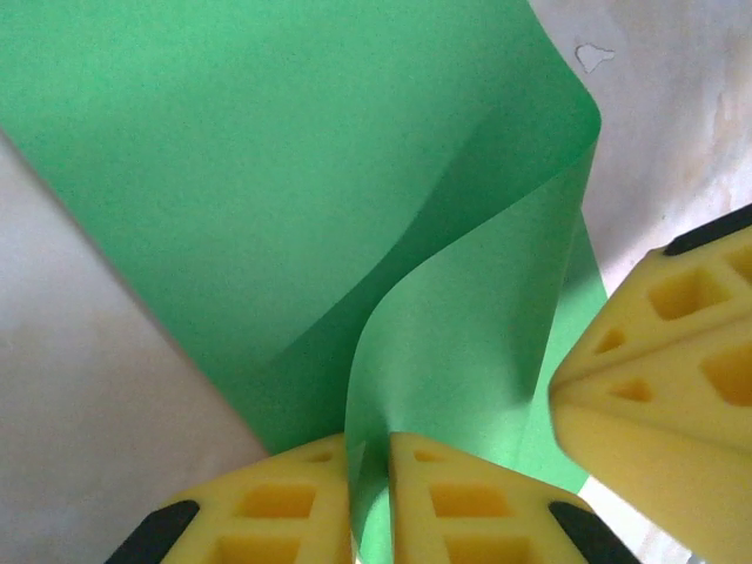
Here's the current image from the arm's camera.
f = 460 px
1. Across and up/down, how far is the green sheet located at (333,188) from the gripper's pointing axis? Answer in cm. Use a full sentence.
Aligning the claw with the green sheet located at (333,188) in the gripper's own frame takes 0.7 centimetres to the left and 5.1 centimetres up.
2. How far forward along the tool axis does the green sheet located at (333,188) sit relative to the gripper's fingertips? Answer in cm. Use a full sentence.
The approach-axis offset between the TCP and the green sheet located at (333,188) is 1.3 centimetres.
